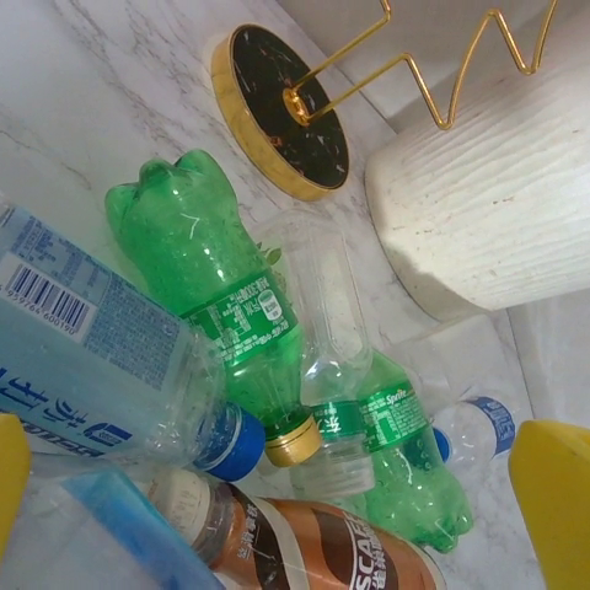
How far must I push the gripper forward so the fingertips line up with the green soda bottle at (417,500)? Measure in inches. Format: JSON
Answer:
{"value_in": 4.8}
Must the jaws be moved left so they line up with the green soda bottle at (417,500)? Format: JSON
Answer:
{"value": false}
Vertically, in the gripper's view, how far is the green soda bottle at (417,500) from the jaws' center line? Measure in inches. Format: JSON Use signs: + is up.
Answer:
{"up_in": -6.9}
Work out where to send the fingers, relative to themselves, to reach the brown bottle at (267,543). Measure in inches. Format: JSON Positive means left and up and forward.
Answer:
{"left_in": 0.0, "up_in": -4.7, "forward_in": 2.2}
